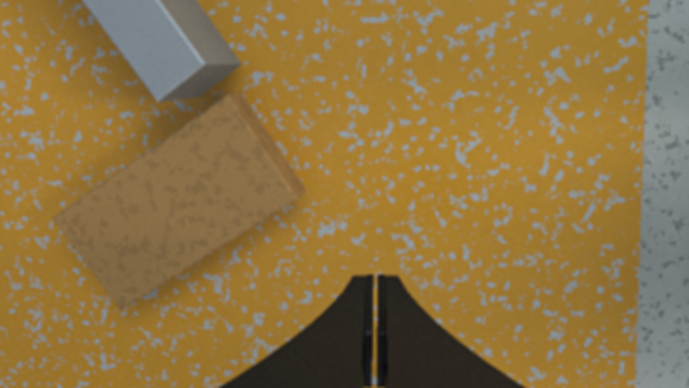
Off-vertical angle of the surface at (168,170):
90°
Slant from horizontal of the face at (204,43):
90°
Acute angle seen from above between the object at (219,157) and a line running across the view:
34°
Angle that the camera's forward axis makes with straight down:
17°
